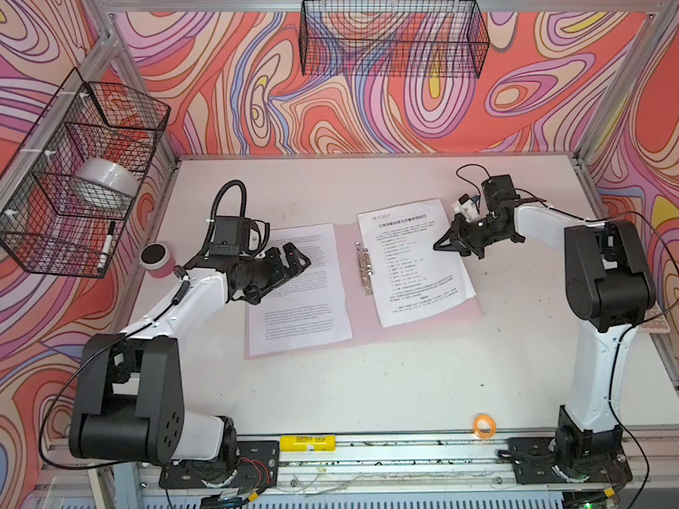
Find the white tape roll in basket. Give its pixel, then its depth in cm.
(108, 184), 73.7 cm
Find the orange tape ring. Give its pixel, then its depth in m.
(481, 418), 0.791 m
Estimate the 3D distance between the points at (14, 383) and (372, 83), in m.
0.94
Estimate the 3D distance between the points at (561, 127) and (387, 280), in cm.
69.2
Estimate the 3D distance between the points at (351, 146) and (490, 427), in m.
0.79
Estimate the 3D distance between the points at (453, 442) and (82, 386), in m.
0.62
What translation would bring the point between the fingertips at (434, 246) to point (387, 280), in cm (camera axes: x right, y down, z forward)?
-11.1, 7.4, -2.8
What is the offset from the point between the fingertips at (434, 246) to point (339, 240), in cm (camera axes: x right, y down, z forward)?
-22.3, -1.1, 3.2
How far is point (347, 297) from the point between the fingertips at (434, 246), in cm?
23.6
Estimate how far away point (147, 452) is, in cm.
42.4
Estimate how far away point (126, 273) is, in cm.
103.2
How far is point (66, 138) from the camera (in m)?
0.78
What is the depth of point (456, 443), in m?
0.78
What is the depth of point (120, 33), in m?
0.97
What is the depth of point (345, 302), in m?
0.94
